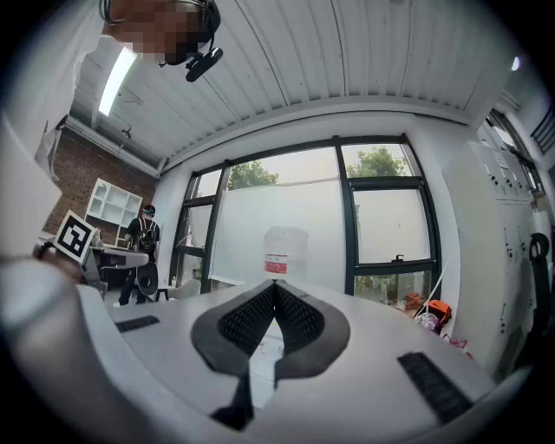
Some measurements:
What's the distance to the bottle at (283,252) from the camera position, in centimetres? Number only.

67.6

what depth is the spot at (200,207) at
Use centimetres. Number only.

203.9

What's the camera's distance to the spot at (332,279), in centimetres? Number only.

107.9

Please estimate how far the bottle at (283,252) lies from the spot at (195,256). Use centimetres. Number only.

167.2

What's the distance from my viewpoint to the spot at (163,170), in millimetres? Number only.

2280

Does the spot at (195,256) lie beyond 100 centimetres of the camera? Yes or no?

yes

